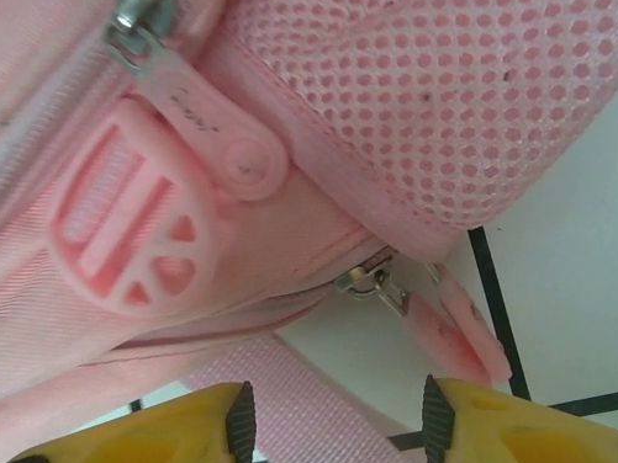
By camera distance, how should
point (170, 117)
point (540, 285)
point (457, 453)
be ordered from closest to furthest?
point (457, 453)
point (170, 117)
point (540, 285)

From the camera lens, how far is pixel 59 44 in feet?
0.30

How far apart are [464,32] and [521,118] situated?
1.8cm

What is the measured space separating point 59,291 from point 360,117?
0.229 feet

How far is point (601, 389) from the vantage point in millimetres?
111

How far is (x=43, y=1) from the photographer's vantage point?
92 mm

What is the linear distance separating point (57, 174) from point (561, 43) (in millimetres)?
96

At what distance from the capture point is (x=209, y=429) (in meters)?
0.07

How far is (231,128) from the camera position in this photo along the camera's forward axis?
0.302 feet

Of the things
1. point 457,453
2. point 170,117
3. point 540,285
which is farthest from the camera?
point 540,285

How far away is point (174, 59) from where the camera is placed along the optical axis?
9.0 centimetres

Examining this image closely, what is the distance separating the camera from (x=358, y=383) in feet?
0.40

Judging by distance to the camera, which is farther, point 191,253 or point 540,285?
point 540,285

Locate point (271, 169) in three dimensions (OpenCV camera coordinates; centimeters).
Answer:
(-0.7, -1.2, 9.5)

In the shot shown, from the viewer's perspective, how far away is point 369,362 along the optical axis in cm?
12.2

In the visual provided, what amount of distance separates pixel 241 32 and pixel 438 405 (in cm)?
7.7

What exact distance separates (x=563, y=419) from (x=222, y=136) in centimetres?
7.4

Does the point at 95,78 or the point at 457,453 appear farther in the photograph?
the point at 95,78

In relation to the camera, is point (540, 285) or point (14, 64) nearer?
point (14, 64)

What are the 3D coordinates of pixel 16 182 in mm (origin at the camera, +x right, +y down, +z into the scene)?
(-58, -10, 98)

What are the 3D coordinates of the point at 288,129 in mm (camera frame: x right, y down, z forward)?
(-4, -20, 95)

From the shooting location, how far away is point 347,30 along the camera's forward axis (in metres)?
0.09

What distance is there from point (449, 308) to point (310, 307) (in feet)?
0.11
